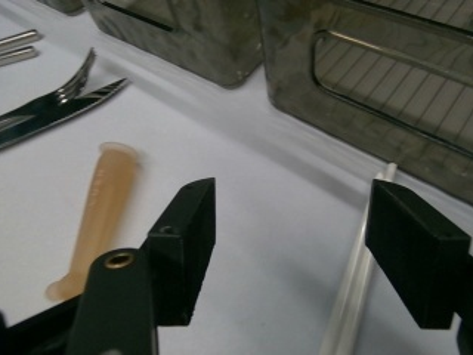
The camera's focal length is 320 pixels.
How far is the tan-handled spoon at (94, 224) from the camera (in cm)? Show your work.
Real size ≈ 1.7 cm
Endpoints: (82, 220), (116, 233)
Apparent size = √((116 - 82)² + (233 - 220)²) = 36 px
Depth = focal length × real size / apparent size = 320 × 1.7 / 36 = 15.1 cm
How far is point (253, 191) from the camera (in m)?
0.164
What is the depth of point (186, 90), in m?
0.208
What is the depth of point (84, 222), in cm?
15.5
